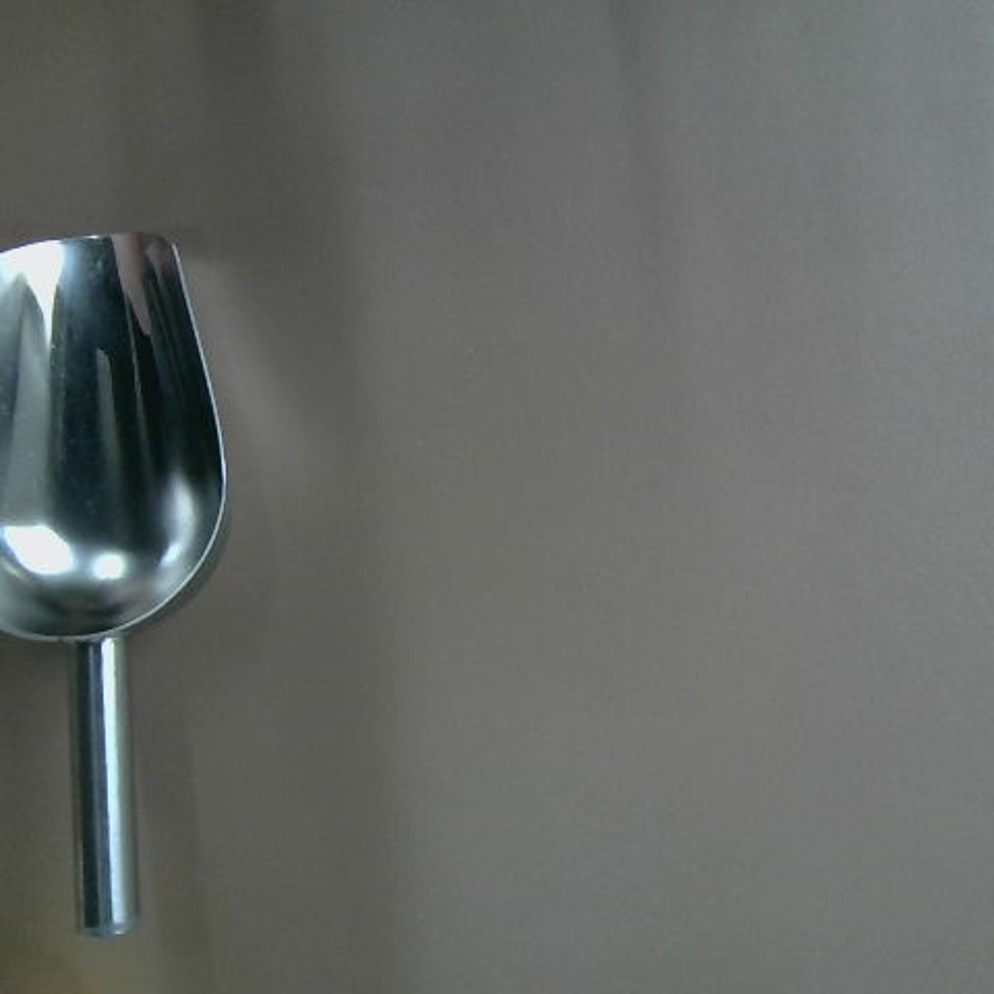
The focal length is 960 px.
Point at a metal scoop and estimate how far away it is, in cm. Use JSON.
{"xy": [77, 437], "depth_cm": 34.0}
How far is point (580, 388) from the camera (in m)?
0.361
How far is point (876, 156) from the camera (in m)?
0.362
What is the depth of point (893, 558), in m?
0.365
